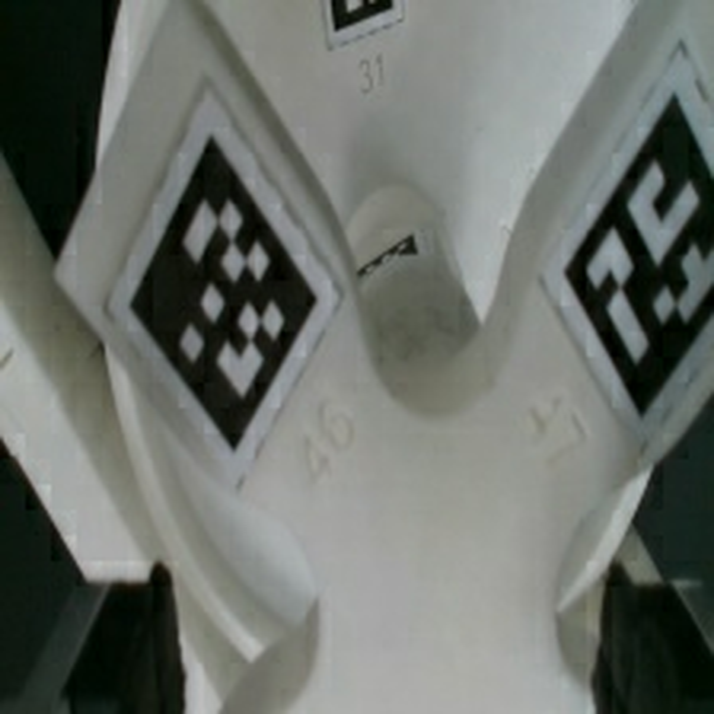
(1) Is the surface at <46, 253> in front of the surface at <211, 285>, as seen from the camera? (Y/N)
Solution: N
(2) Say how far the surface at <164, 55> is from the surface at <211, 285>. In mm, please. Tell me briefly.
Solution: I get 19 mm.
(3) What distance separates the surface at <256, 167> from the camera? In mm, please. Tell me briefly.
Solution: 72 mm, roughly.
